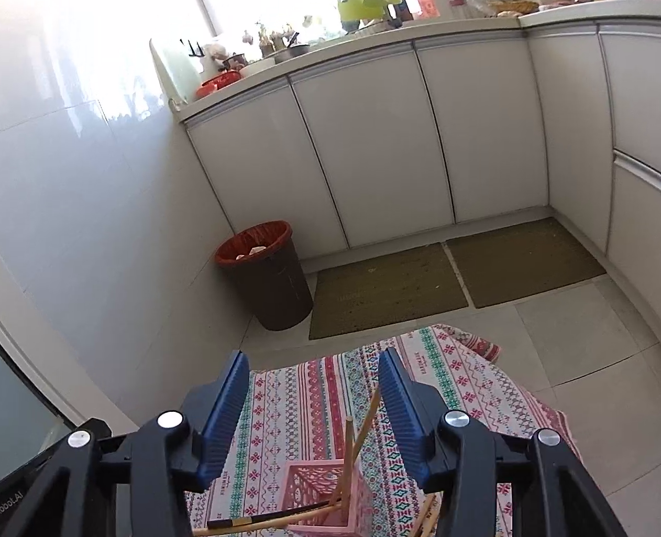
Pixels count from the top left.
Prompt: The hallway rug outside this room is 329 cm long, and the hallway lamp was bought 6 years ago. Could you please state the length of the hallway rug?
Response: 329 cm

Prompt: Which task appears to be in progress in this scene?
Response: Sorting sticks into a container.

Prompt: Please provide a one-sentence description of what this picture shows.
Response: The picture shows a tilted view of a kitchen with white cabinets, two floor mats and a dark bin, with two gripper devices in the foreground above a patterned cloth that holds a pink container and wooden sticks.

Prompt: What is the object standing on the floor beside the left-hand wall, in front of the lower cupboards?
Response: It is a dark waste bin with a reddish liner.

Prompt: How far away from the viewer does point (533, 276) sit in millimetres? A rough figure will do.
Response: 868

